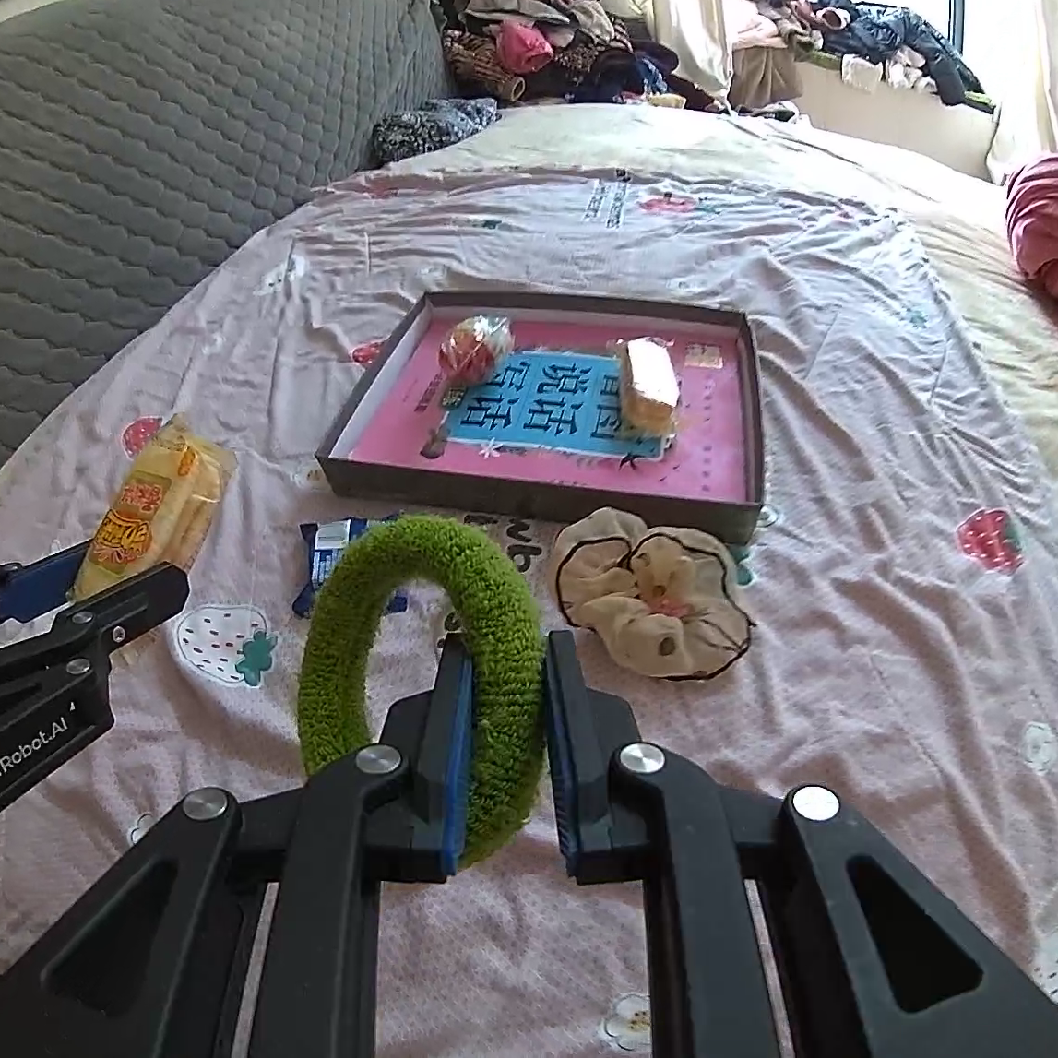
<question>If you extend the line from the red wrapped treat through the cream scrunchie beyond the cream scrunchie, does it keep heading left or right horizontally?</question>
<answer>right</answer>
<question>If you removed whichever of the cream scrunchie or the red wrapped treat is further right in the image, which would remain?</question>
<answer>the red wrapped treat</answer>
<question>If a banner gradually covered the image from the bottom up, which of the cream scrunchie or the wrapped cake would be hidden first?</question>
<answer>the cream scrunchie</answer>
